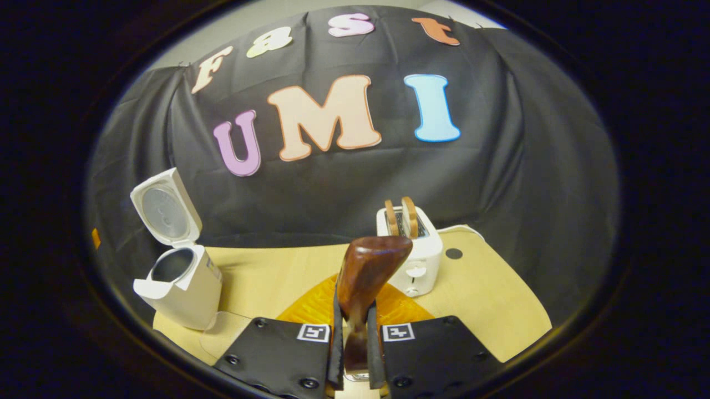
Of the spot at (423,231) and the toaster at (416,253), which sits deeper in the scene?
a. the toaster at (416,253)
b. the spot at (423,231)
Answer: b
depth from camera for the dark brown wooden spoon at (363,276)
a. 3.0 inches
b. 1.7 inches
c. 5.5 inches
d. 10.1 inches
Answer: a
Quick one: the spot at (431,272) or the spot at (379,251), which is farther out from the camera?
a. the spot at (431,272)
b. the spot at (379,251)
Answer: a
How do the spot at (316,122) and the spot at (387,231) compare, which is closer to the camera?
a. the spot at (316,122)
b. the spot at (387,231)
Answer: b
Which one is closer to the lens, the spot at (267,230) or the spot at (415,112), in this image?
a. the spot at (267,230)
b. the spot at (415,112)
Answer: b
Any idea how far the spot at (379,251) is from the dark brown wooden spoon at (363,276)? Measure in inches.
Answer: 0.7 inches
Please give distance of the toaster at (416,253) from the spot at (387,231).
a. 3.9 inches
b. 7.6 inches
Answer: a
